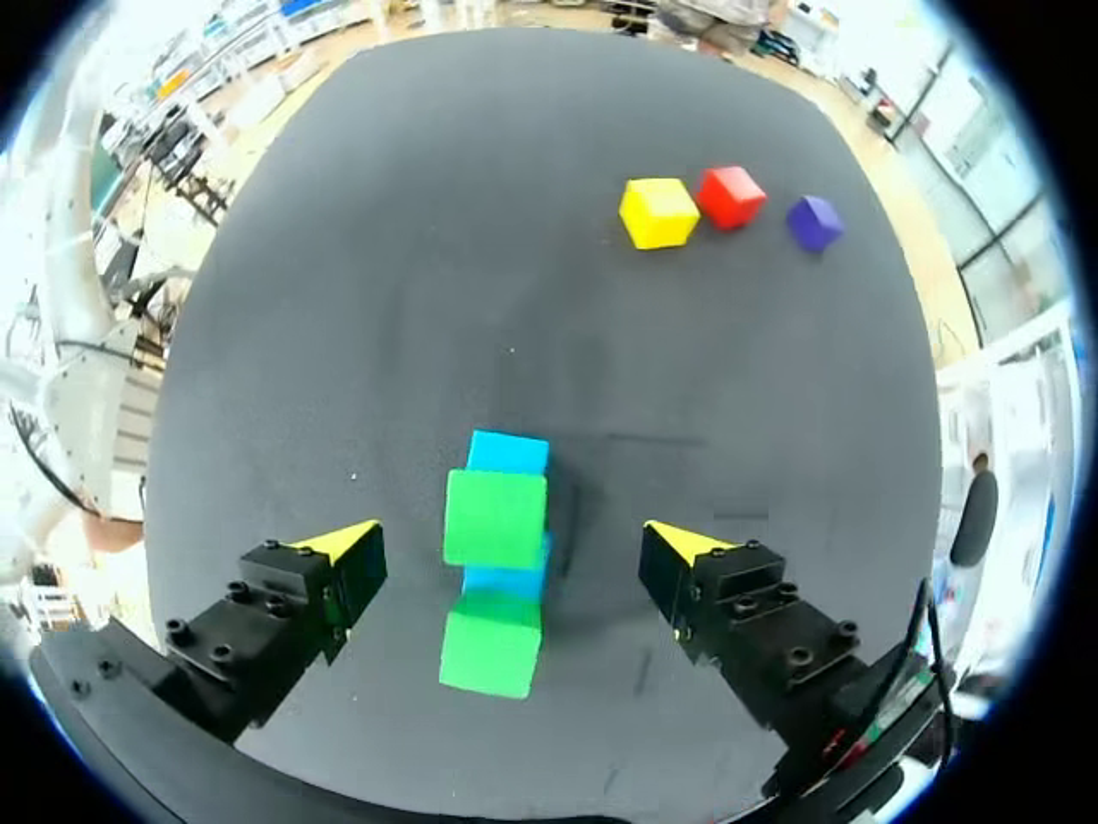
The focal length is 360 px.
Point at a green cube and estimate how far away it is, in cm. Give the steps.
Pixel: (493, 507)
Edge pixels: (446, 516), (544, 523)
Apparent size = sqrt((544 - 446)^2 + (523 - 516)^2) = 98 px
Actual size ≈ 3.0 cm
Depth = focal length * actual size / apparent size = 360 * 3.0 / 98 = 11.0 cm
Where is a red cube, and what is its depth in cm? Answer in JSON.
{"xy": [729, 196], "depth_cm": 16.8}
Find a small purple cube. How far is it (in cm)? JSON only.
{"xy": [814, 222], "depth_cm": 16.8}
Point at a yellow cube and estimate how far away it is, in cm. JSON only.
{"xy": [657, 210], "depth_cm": 16.1}
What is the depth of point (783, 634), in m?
0.044
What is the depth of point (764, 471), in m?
0.159
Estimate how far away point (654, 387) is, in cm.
17.1
